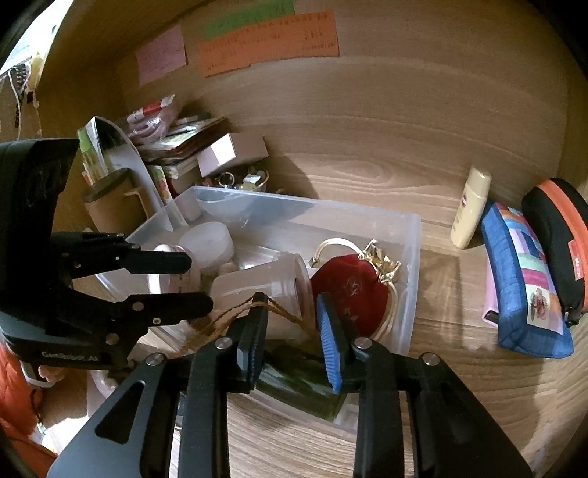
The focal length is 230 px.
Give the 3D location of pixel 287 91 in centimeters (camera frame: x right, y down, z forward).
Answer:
(-0.4, -19.4, 24.0)

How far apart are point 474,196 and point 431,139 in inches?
3.25

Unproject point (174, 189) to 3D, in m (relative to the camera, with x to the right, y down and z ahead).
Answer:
(-0.160, -0.078, 0.281)

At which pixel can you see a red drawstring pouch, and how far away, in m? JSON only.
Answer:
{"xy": [349, 291], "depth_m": 0.163}

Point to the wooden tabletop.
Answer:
(491, 388)

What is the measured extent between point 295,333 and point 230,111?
12.14 inches

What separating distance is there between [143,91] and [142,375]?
49.3 centimetres

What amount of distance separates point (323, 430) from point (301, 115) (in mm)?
324

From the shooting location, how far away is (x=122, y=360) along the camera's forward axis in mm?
74

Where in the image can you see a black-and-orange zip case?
[559,235]

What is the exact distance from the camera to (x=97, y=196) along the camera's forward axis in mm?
224

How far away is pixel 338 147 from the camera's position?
0.872 feet

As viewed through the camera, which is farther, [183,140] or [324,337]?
[183,140]

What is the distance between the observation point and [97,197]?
225 millimetres

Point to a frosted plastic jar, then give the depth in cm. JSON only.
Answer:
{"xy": [272, 283], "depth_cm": 14.0}

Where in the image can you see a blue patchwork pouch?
(526,291)

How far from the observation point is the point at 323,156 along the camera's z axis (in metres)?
0.282

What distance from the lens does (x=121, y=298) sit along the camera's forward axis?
0.136 meters

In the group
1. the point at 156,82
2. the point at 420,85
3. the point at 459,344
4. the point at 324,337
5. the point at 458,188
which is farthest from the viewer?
the point at 156,82

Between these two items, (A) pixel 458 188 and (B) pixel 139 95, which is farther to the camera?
(B) pixel 139 95

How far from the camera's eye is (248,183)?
27.9cm

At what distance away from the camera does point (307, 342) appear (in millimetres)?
133

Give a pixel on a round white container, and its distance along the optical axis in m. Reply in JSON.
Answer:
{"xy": [210, 243], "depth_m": 0.236}
